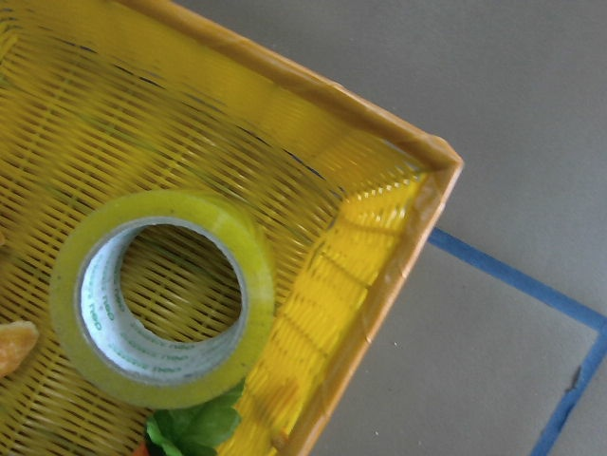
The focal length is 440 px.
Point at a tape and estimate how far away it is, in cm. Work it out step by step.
Location: (146, 370)
Opposite edges: (50, 299), (273, 299)
Size in the image = 273 − 50 = 223 px
Actual size ≈ 10.8 cm
Depth = focal length × actual size / size in the image = 440 × 10.8 / 223 = 21.3 cm
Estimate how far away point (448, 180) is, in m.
0.20
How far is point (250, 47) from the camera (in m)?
0.19
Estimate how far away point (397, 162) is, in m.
0.21
